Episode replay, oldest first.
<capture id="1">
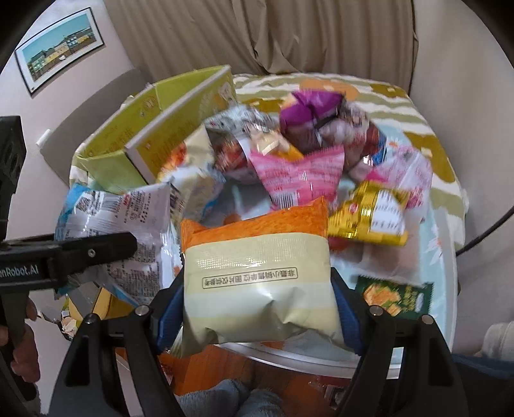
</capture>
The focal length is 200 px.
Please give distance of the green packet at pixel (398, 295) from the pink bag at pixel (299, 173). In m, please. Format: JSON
{"answer_m": 0.162}

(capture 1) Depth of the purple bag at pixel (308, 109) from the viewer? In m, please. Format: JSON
{"answer_m": 0.230}

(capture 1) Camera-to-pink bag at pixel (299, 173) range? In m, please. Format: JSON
{"answer_m": 0.189}

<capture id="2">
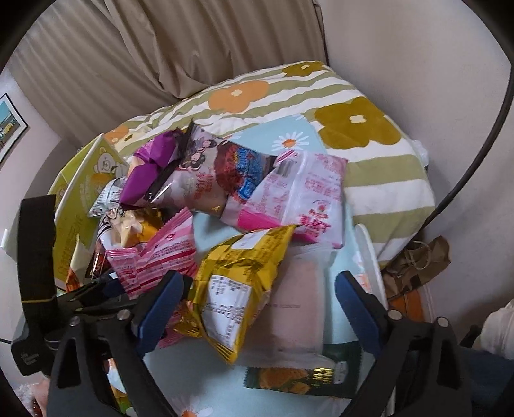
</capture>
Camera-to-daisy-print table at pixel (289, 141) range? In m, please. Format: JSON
{"answer_m": 0.262}

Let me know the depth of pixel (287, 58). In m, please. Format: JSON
{"answer_m": 0.954}

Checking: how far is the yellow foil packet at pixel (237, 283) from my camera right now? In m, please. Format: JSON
{"answer_m": 0.112}

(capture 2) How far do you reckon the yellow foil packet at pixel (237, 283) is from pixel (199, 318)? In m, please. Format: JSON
{"answer_m": 0.035}

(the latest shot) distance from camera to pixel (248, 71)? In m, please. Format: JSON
{"answer_m": 1.025}

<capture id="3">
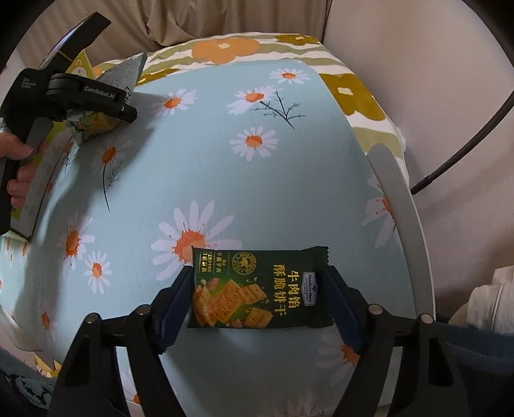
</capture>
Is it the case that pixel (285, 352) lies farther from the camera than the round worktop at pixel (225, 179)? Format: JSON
{"answer": false}

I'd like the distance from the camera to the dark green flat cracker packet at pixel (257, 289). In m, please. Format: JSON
{"answer_m": 0.099}

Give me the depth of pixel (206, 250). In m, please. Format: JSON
{"answer_m": 0.111}

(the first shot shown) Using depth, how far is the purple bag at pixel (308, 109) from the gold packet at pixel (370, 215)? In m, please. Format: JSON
{"answer_m": 0.168}

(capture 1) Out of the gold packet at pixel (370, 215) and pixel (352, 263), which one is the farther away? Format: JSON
{"answer": "pixel (352, 263)"}

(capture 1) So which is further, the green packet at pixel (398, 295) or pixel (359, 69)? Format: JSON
{"answer": "pixel (359, 69)"}

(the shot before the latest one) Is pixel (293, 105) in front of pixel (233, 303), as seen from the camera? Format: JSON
{"answer": false}

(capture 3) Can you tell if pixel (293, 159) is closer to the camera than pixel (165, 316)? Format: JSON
{"answer": false}

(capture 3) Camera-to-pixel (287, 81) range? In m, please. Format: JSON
{"answer_m": 0.195}

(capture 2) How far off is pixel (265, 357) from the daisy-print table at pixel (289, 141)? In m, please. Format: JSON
{"answer_m": 0.258}

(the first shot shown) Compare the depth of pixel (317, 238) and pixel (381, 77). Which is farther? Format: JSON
{"answer": "pixel (381, 77)"}

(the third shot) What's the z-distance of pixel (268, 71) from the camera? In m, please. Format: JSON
{"answer_m": 0.210}

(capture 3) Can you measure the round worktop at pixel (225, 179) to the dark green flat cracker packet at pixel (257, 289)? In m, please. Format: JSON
{"answer_m": 0.081}

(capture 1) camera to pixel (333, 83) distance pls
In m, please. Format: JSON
{"answer_m": 0.746}

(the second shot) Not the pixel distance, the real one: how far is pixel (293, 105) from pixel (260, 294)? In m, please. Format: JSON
{"answer_m": 0.678}

